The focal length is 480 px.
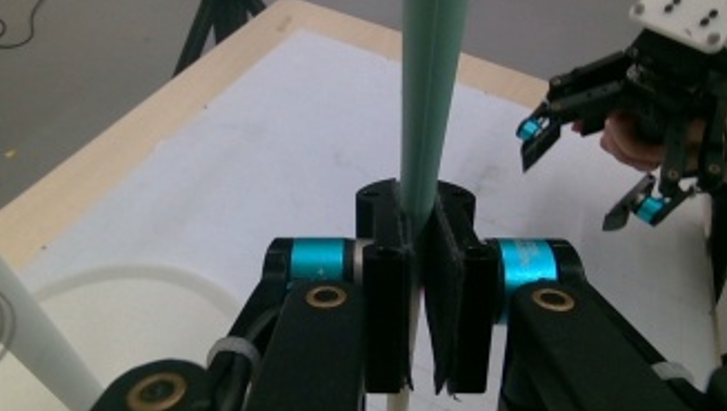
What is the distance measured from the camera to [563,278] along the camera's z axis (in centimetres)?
8.0

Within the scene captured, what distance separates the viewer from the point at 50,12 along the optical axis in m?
1.71

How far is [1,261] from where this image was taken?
181 mm

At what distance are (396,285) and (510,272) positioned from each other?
19 mm

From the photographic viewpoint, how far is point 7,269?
0.19 meters

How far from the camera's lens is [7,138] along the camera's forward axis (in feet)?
4.24

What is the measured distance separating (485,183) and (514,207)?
0.121 ft

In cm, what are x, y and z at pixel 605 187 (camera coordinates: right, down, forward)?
(24.8, -1.8, 49.1)

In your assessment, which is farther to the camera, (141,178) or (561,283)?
(141,178)

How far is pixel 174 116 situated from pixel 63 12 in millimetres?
1633

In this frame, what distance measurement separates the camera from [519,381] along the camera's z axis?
0.238 ft

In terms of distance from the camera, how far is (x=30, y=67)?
149.5cm

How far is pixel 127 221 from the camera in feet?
1.29

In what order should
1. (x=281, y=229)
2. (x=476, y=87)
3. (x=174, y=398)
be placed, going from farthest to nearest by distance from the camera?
(x=476, y=87) → (x=281, y=229) → (x=174, y=398)

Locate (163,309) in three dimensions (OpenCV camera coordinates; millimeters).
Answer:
(-139, 72, 336)

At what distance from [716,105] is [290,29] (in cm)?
49.8

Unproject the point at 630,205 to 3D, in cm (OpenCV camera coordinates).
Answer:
(16.9, 0.0, 30.4)

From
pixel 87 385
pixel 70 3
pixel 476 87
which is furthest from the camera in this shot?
pixel 70 3

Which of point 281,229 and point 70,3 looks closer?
point 281,229

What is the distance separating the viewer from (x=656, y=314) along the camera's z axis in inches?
15.60

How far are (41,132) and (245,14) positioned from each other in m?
0.66

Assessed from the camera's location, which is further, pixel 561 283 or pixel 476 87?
pixel 476 87

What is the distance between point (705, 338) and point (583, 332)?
1.371 ft
